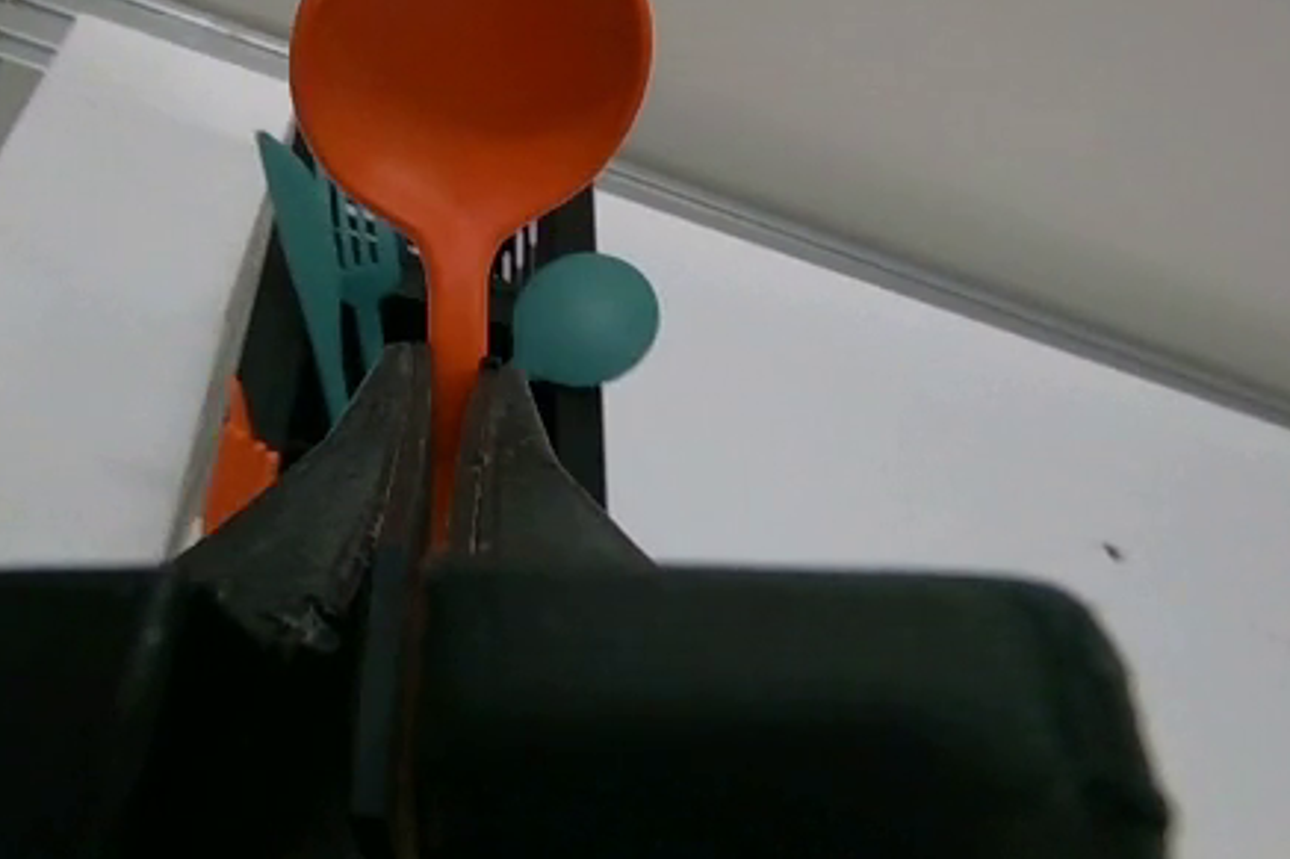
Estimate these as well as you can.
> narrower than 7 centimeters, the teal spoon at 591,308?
yep
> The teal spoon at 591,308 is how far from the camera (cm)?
roughly 34.0 centimeters
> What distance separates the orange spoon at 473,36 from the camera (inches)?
roughly 5.3 inches
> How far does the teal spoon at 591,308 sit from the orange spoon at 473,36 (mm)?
roughly 211 millimeters
